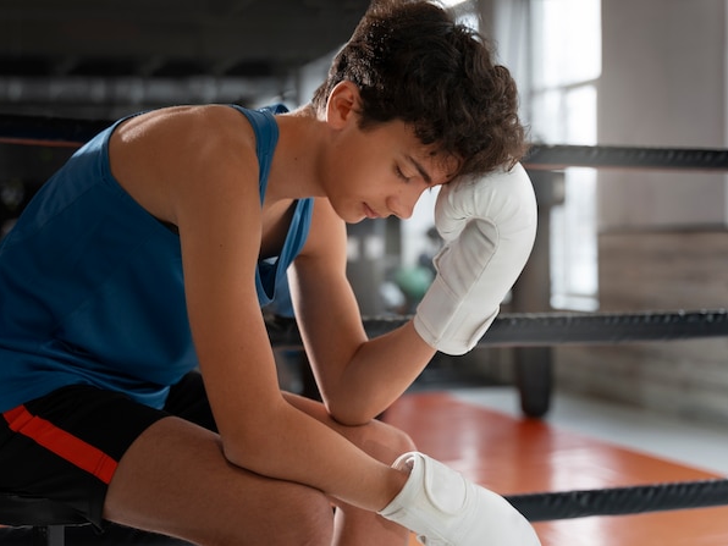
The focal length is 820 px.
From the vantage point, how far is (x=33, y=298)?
952 mm

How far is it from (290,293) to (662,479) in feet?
5.80

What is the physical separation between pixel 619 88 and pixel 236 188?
151 inches

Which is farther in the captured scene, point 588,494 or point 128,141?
point 588,494

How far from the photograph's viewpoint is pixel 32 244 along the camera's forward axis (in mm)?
957

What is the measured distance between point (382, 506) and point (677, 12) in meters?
3.66

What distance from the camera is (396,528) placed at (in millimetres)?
1005

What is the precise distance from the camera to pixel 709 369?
3.71 meters

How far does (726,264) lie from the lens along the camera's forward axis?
3622 millimetres

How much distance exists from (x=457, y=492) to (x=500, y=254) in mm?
324

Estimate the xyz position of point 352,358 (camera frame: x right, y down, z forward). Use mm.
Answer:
(-17, 122, 1169)

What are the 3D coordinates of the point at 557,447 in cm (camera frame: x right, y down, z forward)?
(71, 64, 302)

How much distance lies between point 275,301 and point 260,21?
4.84 m

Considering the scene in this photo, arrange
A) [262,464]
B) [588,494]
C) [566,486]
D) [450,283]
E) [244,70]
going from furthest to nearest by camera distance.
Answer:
1. [244,70]
2. [566,486]
3. [588,494]
4. [450,283]
5. [262,464]

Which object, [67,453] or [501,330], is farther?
[501,330]

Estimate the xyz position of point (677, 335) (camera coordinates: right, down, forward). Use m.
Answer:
(0.56, 0.11, 1.47)

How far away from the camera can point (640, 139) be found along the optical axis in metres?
4.15

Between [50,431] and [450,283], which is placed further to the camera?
[450,283]

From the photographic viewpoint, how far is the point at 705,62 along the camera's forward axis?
12.3 ft

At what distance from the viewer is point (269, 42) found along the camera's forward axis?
5.74 meters

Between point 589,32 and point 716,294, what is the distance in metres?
1.90

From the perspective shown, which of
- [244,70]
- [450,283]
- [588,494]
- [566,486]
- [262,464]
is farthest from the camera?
[244,70]

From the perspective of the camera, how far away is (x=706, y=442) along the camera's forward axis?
3262mm
